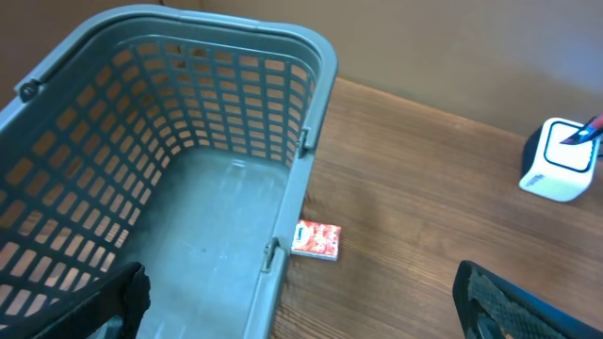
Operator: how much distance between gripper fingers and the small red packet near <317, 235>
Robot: 39.0 cm
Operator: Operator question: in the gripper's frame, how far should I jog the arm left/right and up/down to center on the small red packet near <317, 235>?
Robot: 2.3 cm to the right / 23.0 cm down
